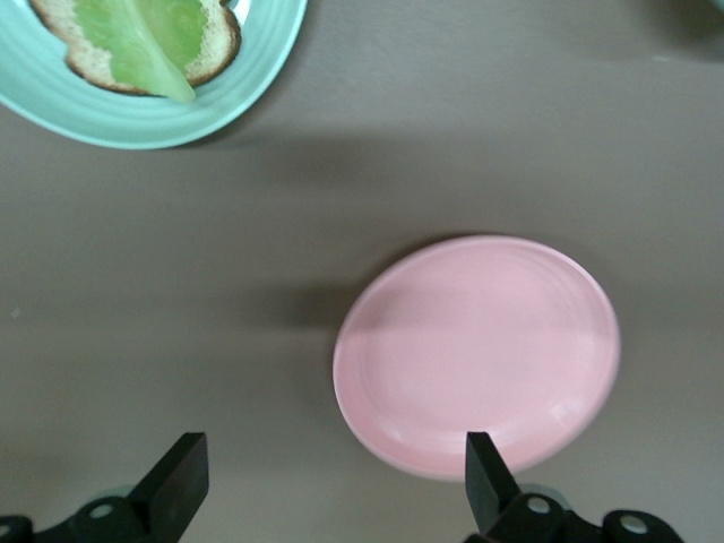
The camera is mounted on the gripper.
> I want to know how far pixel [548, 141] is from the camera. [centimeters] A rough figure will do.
27 cm
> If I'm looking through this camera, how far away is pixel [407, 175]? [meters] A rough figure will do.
0.27 m
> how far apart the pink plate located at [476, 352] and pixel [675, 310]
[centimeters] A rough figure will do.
15 cm
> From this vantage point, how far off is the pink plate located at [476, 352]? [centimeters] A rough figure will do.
32 cm
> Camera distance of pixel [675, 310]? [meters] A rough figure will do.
0.32 m
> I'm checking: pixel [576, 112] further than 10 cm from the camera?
Yep
